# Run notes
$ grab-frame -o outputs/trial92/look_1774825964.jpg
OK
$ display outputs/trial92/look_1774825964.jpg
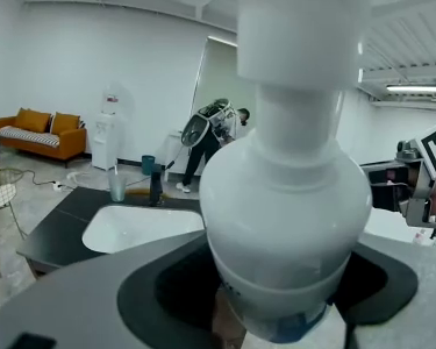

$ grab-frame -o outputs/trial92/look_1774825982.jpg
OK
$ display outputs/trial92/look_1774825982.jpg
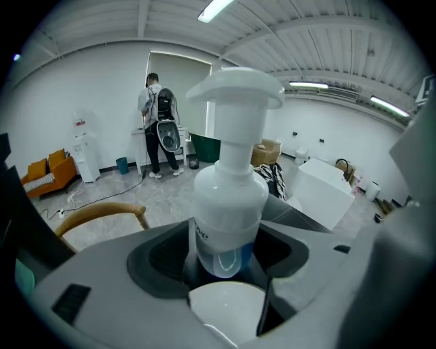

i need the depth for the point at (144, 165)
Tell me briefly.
Somewhere near 5.9 feet.

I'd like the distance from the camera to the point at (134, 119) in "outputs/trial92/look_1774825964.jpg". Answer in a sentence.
It's 9.4 feet away.

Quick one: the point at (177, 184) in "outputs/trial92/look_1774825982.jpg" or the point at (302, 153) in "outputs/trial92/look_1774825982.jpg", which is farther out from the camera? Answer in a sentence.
That would be the point at (302, 153) in "outputs/trial92/look_1774825982.jpg".

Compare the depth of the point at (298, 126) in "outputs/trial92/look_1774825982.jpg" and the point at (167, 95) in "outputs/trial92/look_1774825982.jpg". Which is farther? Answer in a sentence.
It would be the point at (298, 126) in "outputs/trial92/look_1774825982.jpg".

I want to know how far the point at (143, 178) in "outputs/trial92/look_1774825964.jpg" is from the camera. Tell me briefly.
Around 9.1 feet.

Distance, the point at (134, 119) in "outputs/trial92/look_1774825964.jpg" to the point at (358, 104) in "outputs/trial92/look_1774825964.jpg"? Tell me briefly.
16.9 feet

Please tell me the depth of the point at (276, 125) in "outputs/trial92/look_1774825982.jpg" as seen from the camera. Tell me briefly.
Maybe 13.5 feet.

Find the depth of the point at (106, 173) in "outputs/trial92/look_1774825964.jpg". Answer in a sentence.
The camera is 8.6 feet from the point at (106, 173) in "outputs/trial92/look_1774825964.jpg".

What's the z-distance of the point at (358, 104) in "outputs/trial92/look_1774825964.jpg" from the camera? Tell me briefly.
Close to 10.9 feet.

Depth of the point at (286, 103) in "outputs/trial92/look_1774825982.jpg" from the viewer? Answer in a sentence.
The point at (286, 103) in "outputs/trial92/look_1774825982.jpg" sits about 11.3 feet away.

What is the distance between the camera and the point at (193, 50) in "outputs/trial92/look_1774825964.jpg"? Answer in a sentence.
It's roughly 8.7 feet from the lens.

